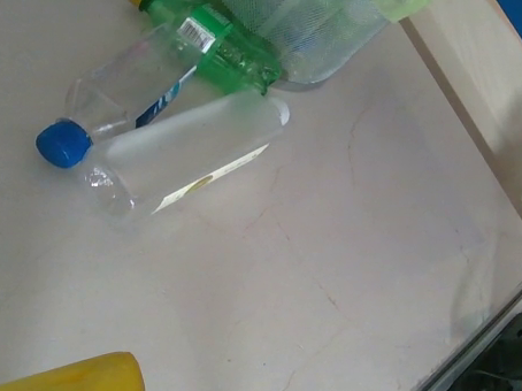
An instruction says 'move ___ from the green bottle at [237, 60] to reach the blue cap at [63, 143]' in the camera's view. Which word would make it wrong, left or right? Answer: Right
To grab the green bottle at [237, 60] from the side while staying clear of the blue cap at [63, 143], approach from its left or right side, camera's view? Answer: Right
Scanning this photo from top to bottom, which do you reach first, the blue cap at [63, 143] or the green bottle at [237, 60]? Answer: The green bottle
